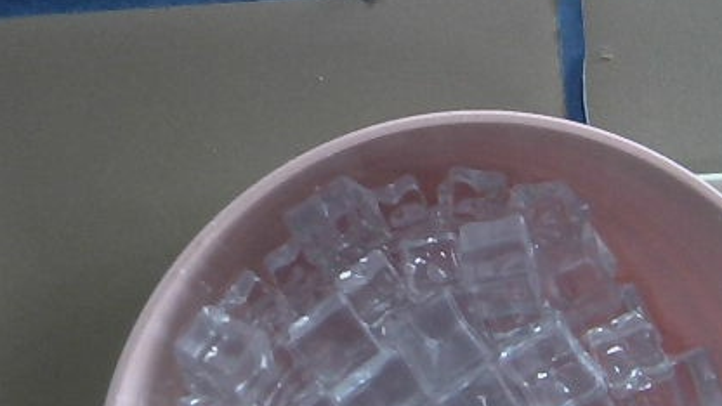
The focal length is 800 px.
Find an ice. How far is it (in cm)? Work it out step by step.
Location: (554, 375)
Opposite edges: (525, 333), (575, 404)
Span in pixels = √((575 - 525)² + (404 - 333)²) = 87 px
Real span ≈ 2.6 cm
Depth = focal length × real span / span in pixels = 800 × 2.6 / 87 = 23.9 cm
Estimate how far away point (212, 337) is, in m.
0.251
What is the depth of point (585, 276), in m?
0.254
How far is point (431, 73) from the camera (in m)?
0.318
